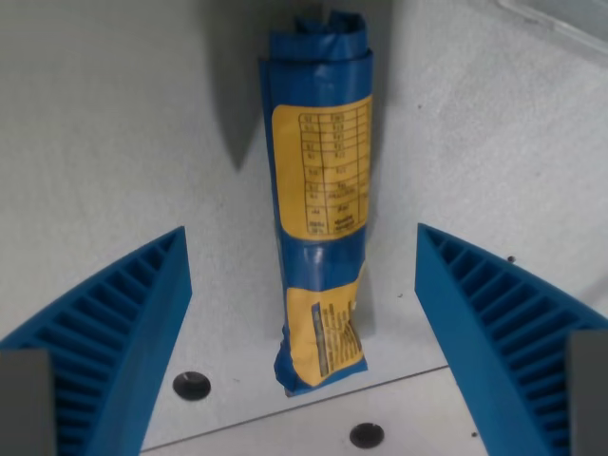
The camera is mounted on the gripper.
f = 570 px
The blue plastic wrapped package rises 34 millimetres from the table.
